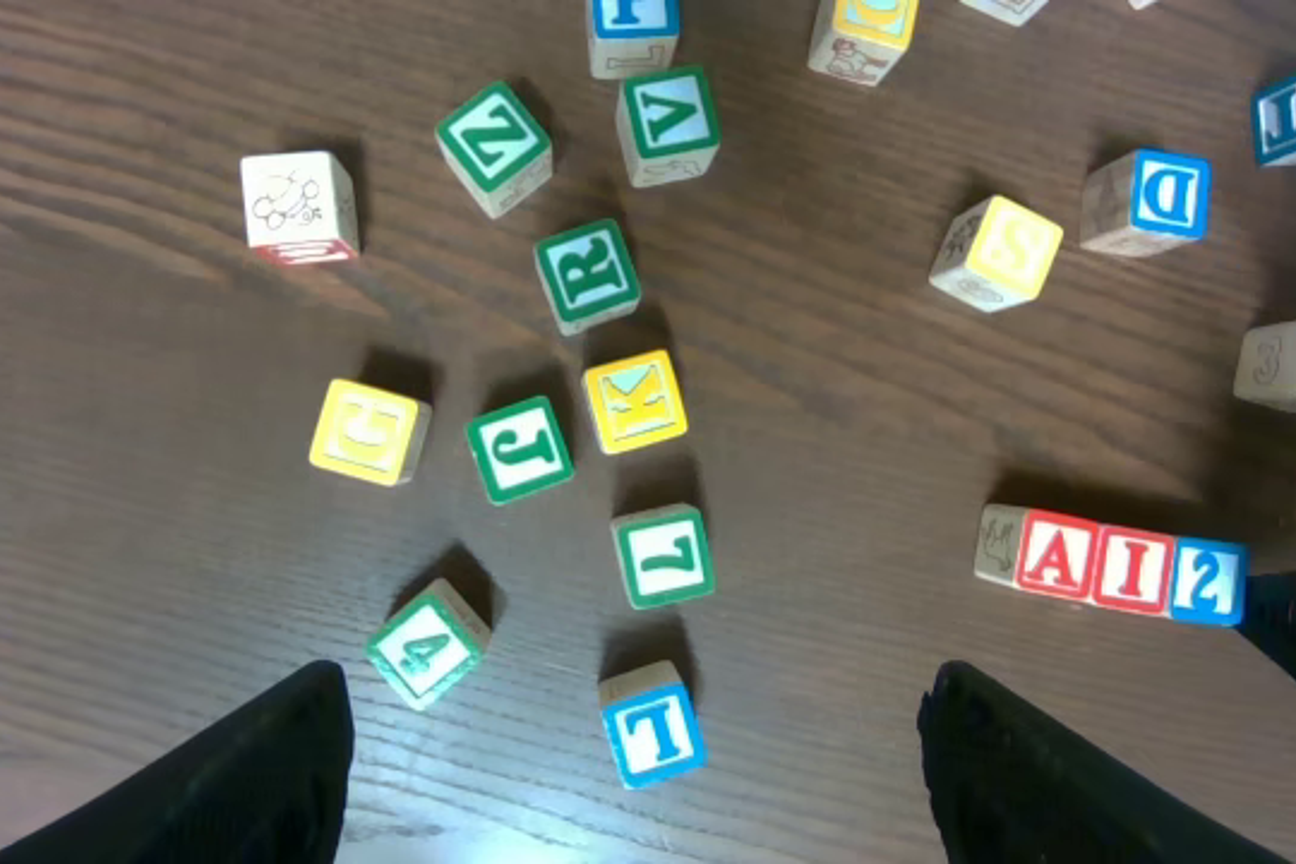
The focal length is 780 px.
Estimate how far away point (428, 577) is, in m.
0.290
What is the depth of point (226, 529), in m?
0.284
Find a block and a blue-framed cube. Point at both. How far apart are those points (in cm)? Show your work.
Block: at (495, 145), depth ≈ 26.6 cm
Blue-framed cube: at (1210, 577), depth ≈ 28.6 cm
Gap across the image ≈ 30.2 cm
Depth gap = 28.6 − 26.6 = 2.0 cm
Distance = √(gap across the image² + depth gap²) = √(30.2² + 2.0²) = 30.3 cm
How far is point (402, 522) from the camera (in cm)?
29.0
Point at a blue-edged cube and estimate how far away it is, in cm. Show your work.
Location: (644, 697)
Opposite edges: (607, 739), (691, 711)
Apparent size = √((691 − 607)² + (739 − 711)²) = 89 px
Physical size ≈ 3.0 cm
Depth = focal length × physical size ÷ apparent size = 780 × 3.0 ÷ 89 = 26.3 cm
